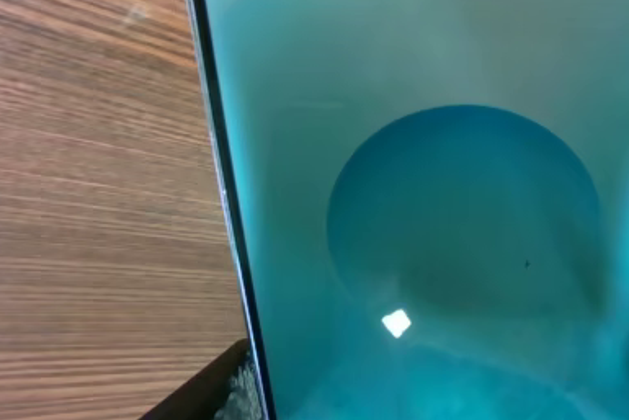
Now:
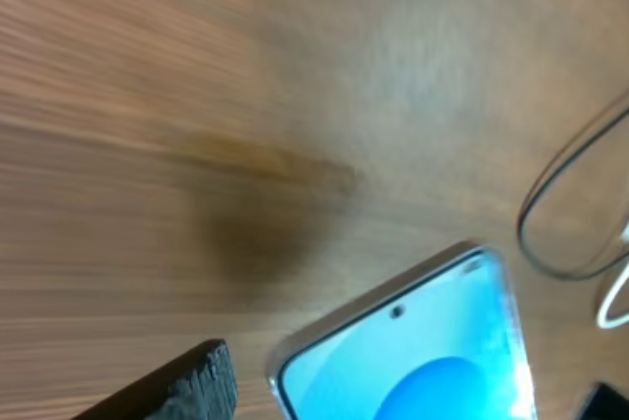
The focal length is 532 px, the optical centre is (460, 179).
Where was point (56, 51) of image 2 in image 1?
out of view
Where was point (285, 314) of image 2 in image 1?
hidden
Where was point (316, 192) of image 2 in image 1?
hidden
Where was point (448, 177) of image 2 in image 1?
hidden
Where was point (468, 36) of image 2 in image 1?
out of view
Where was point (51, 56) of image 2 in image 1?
out of view
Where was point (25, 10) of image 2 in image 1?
out of view
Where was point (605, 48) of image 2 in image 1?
out of view
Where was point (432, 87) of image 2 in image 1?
out of view
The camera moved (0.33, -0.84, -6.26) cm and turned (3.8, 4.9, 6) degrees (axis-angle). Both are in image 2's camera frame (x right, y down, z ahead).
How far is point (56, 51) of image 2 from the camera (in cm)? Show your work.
Match in image 1: out of view, so can't triangulate
Depth by eye ≈ 15.7 cm
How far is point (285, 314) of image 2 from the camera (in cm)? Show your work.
Match in image 1: hidden, so can't triangulate
Depth by eye ≈ 27.6 cm
